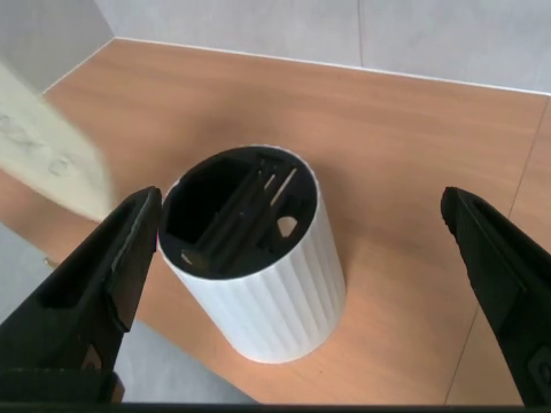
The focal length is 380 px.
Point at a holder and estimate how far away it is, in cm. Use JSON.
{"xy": [266, 310], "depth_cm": 33.0}
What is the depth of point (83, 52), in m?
1.03
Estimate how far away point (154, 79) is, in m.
0.96
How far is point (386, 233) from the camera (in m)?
0.52
